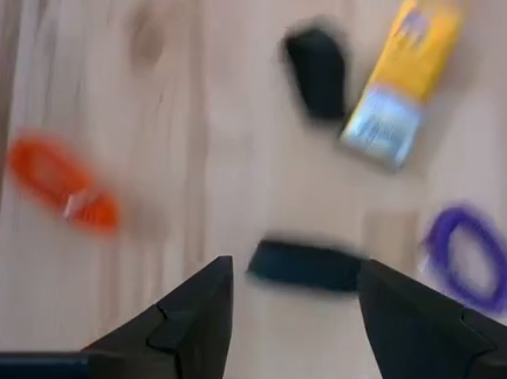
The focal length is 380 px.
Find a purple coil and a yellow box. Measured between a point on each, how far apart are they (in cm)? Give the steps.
Purple coil: at (459, 216), depth ≈ 20.0 cm
Yellow box: at (381, 128), depth ≈ 19.4 cm
Offset across the image ≈ 6.3 cm
Depth offset = 20.0 − 19.4 = 0.6 cm
Total distance = √(offset across the image² + depth offset²) = √(6.3² + 0.6²) = 6.3 cm
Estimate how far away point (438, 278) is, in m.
0.198
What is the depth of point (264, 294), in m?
0.190
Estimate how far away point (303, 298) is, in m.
0.192
